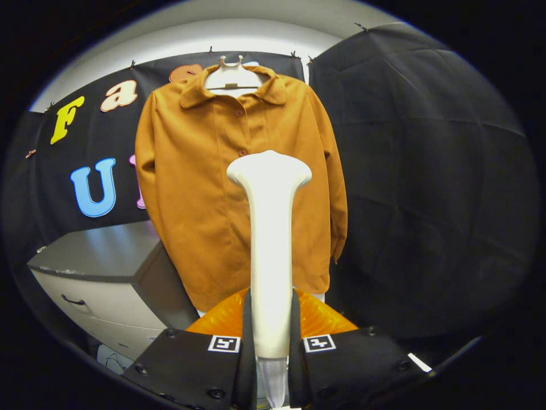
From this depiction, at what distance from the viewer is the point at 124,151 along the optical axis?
653 mm

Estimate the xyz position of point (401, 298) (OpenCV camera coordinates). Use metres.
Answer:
(0.520, 0.422, 0.524)

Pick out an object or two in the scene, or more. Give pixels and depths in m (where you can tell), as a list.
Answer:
- rust-orange buttoned shirt jacket [201, 188]: 0.346 m
- pale hanger [232, 77]
- white garment steamer [269, 239]: 0.127 m
- grey cabinet [98, 267]
- small square marker tag [224, 343]: 0.057 m

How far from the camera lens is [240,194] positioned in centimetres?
37.2

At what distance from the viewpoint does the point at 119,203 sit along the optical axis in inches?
27.17

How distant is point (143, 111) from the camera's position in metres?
0.292

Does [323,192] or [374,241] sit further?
[374,241]

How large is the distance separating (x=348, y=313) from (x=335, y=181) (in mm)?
893

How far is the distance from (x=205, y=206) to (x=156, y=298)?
0.224 meters

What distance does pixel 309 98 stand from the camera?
394 mm

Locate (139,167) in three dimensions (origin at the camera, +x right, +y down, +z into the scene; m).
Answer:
(-0.266, -0.089, 0.296)

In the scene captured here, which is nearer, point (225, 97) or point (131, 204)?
point (225, 97)

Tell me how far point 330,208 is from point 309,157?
0.168m

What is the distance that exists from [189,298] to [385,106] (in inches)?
38.90

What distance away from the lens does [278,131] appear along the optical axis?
37.2cm

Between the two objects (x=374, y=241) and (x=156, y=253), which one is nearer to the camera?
(x=156, y=253)

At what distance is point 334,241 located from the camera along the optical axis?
54.3 centimetres

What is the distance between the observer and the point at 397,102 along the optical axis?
464mm
